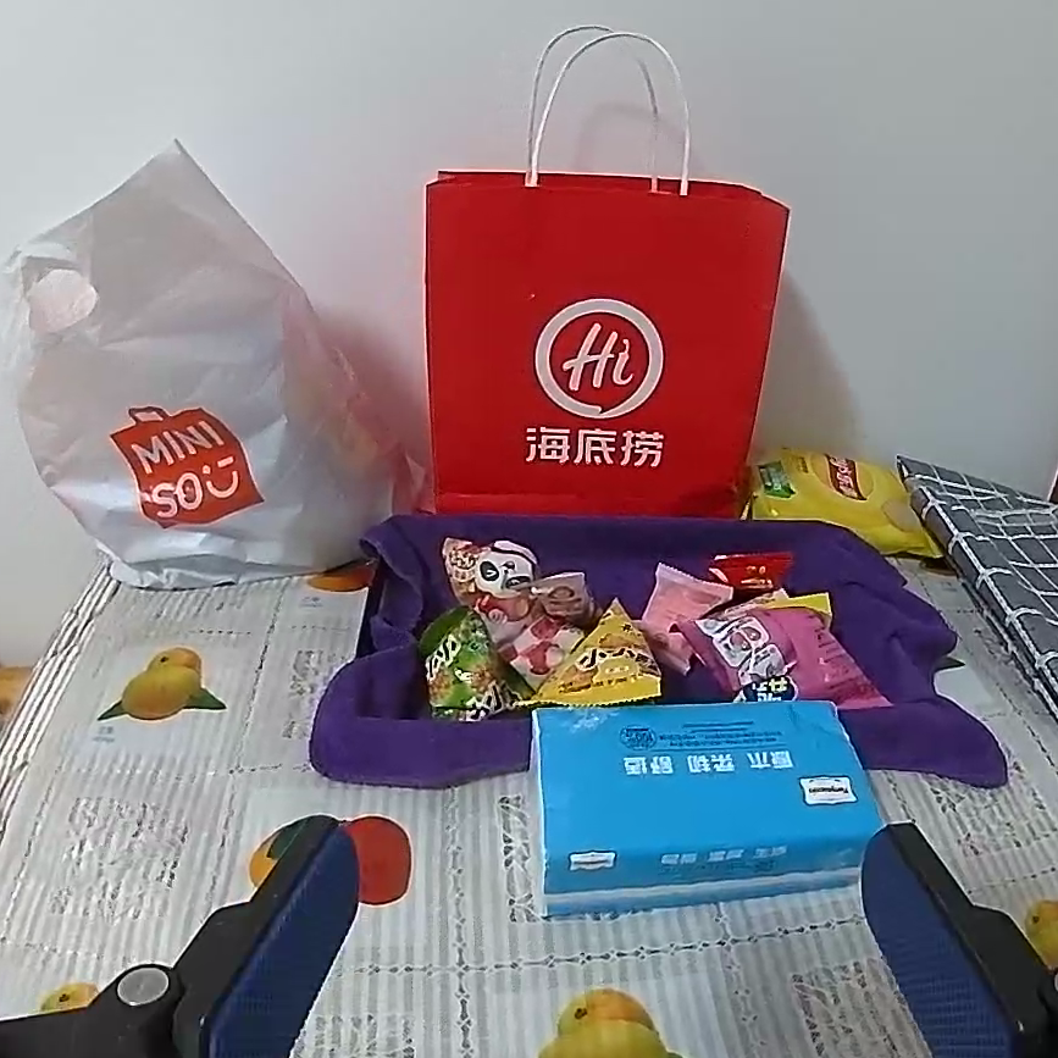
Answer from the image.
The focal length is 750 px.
(1) Relative position in the image: is the slumped white plastic bag at (x=193, y=414) right or left of the blue tissue pack?
Solution: left
(2) Is the blue tissue pack too wide to grasp if the fingers open to 2 inches?
Solution: Yes.
(3) Direction check: does moving the blue tissue pack to the purple towel at (x=376, y=734) mean going left or right in the image?
Solution: left
(4) Relative to the red paper bag at (x=599, y=315), tell me if the purple towel at (x=376, y=734) is right or left in the image.
Solution: left
(5) In the wrist camera image, does the slumped white plastic bag at (x=193, y=414) need to be moved right or left to be at the yellow chip bag at (x=613, y=668)?
Solution: right
(6) In the image, should the purple towel at (x=376, y=734) move up or down to reach the slumped white plastic bag at (x=193, y=414)?
Solution: up
(7) Image-space vertical direction needed to move the blue tissue pack onto the red paper bag at (x=599, y=315): up or down?
Solution: up
(8) From the yellow chip bag at (x=613, y=668), which vertical direction in the image leads to the slumped white plastic bag at (x=193, y=414)? Say up or down.
Solution: up
